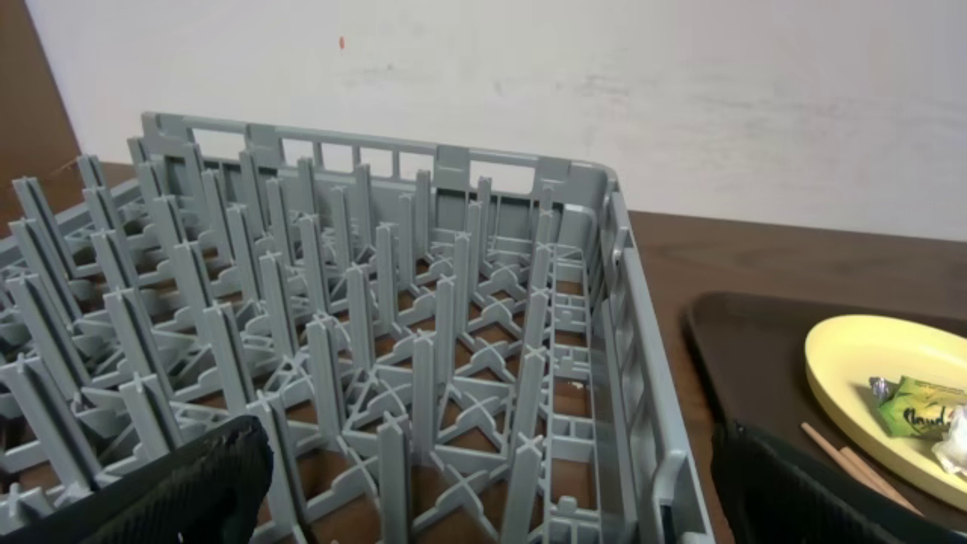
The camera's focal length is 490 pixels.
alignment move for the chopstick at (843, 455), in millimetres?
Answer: 221 mm to the right and 161 mm down in the gripper frame.
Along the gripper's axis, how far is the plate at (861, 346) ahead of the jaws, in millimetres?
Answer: That'd be 260 mm.
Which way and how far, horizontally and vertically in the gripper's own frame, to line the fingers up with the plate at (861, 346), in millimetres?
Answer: To line the gripper up with the plate at (861, 346) in its own frame, it should move 306 mm to the right and 157 mm down.
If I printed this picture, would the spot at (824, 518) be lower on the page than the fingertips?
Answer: Yes.
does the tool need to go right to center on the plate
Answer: Yes.
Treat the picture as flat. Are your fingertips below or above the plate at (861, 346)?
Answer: In the picture, the fingertips are below the plate at (861, 346).
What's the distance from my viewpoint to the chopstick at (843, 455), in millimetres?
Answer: The camera is 299 mm from the chopstick at (843, 455).
